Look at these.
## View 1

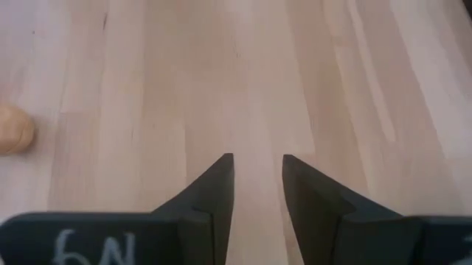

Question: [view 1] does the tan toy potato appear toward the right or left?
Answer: left

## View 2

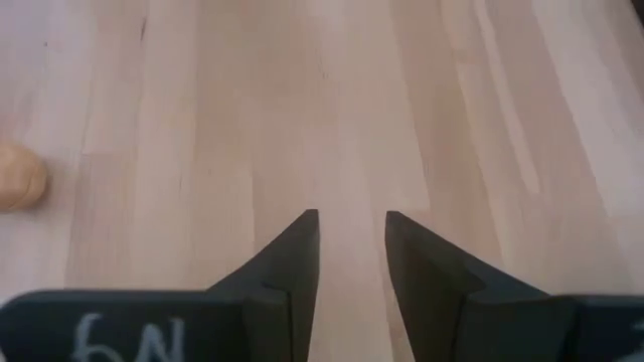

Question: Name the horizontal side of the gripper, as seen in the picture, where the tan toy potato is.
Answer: left

